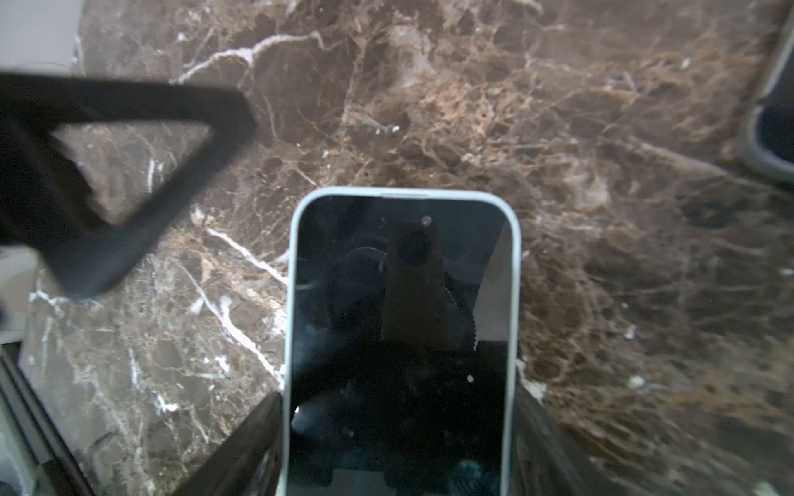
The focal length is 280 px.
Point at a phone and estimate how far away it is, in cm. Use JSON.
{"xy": [370, 419], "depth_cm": 8.7}
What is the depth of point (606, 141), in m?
0.090
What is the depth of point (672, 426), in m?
0.079
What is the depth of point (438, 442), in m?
0.085
